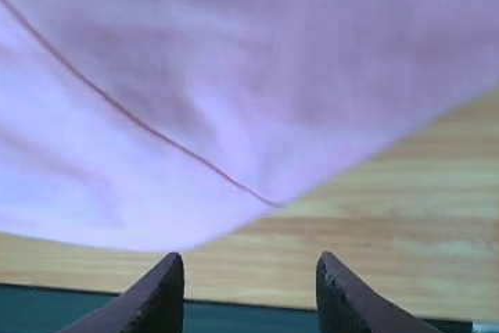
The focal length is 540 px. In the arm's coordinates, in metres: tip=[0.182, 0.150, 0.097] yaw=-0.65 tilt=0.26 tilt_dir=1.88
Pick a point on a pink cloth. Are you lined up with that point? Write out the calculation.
Pink cloth: at (129, 61)
Where the gripper would land: (288, 139)
Offset right in the image ≈ -0.050 m
Offset up in the image ≈ 0.034 m
Image right, in the arm's axes = (cos(yaw), sin(yaw)) = (cos(-0.65), sin(-0.65)) = (0.796, -0.605)
Image up, in the arm's axes = (-sin(yaw), cos(yaw)) = (0.605, 0.796)
Move = offset right × image right + offset up × image up = -0.050 × (0.796, -0.605) + 0.034 × (0.605, 0.796) = (-0.019, 0.057) m
Target = tip + move = (0.182, 0.150) + (-0.019, 0.057) = (0.163, 0.207) m
Length of the move = √((-0.019)² + 0.057²) = 0.060 m
Lined up (within 0.02 m)? 0.060 ≥ 0.02, so no
